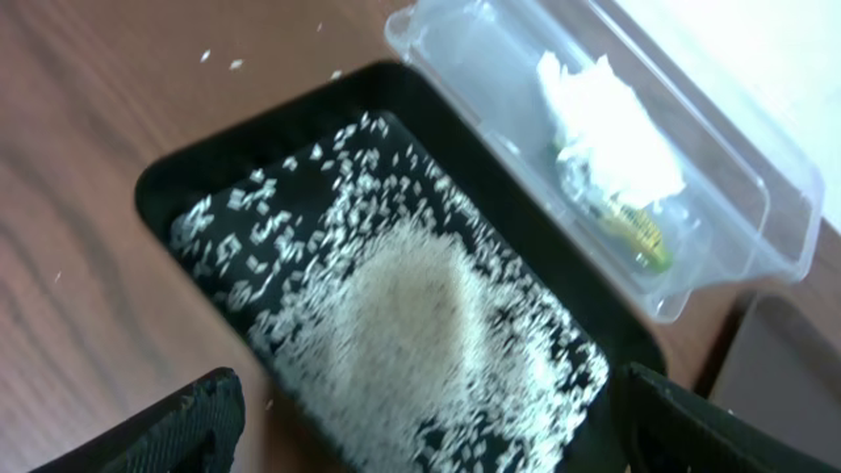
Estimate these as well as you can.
Measured against the claw, the black tray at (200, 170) lies left.
The remaining forward travel before the fingers are even with the black tray is 14 cm.
